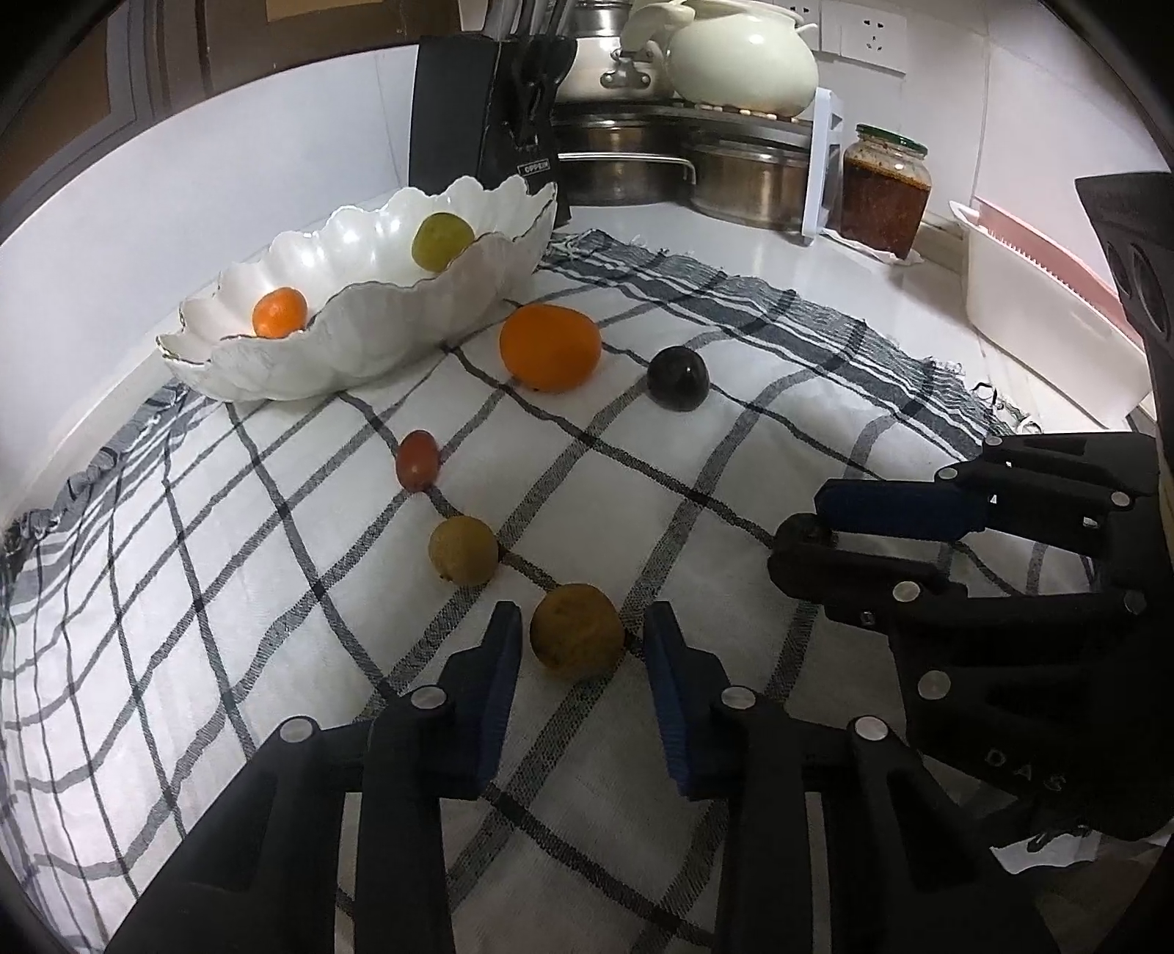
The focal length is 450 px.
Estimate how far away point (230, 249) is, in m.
0.278
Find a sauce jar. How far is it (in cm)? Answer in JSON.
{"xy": [885, 191], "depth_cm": 29.6}
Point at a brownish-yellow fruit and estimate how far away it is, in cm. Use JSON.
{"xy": [577, 630], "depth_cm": 11.0}
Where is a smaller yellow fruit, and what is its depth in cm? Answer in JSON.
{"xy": [463, 549], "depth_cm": 13.5}
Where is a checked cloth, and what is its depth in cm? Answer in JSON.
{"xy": [294, 588], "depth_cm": 14.5}
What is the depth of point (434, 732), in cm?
7.0
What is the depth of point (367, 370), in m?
0.202
